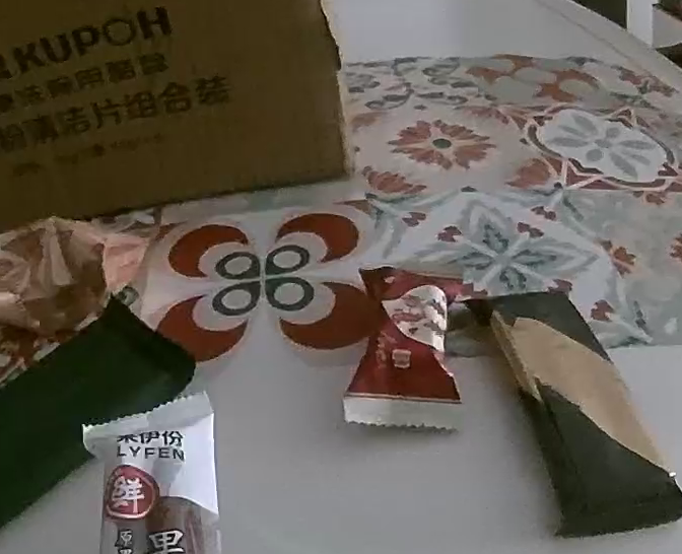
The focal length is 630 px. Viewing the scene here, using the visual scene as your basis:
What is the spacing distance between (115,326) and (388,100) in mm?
226

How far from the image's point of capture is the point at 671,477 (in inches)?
5.74

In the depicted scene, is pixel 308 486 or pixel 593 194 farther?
pixel 593 194

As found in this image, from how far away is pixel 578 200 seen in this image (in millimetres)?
268

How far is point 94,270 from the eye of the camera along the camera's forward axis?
0.643 ft

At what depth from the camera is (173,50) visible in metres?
0.233

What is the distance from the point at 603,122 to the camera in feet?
1.104

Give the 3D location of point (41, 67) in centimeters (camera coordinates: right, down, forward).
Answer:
(-11.3, -9.3, 22.7)

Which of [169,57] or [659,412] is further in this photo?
[169,57]

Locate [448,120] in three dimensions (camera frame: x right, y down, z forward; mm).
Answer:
(61, -87, 335)

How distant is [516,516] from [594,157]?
21.3 centimetres

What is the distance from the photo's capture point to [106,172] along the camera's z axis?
264 mm

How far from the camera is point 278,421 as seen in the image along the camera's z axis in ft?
0.584

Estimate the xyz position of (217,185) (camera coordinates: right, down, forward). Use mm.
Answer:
(-53, -42, 277)

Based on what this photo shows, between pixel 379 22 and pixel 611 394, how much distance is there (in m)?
0.415

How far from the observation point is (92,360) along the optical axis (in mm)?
190

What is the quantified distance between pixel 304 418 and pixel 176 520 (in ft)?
0.215

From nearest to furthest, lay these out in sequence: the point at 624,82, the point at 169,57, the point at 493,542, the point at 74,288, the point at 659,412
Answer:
the point at 493,542 → the point at 659,412 → the point at 74,288 → the point at 169,57 → the point at 624,82

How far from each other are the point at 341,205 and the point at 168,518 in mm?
175

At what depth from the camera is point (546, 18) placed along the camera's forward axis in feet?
1.691

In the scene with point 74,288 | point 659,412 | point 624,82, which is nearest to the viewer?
point 659,412

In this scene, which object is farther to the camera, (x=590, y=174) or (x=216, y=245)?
(x=590, y=174)

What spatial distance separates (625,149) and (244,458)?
0.862ft
